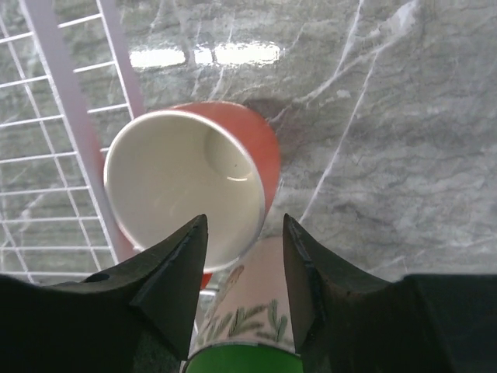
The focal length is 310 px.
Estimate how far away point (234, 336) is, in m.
0.169
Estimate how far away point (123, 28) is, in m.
0.225
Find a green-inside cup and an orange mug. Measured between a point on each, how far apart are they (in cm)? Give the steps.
Green-inside cup: pixel (230, 357), depth ≈ 16.1 cm
Orange mug: pixel (182, 162), depth ≈ 20.2 cm
Gap across the image ≈ 11.2 cm
Depth gap = 20.2 - 16.1 = 4.1 cm
Distance = sqrt(gap across the image^2 + depth gap^2) = sqrt(11.2^2 + 4.1^2) = 11.9 cm
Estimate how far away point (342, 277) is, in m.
0.076
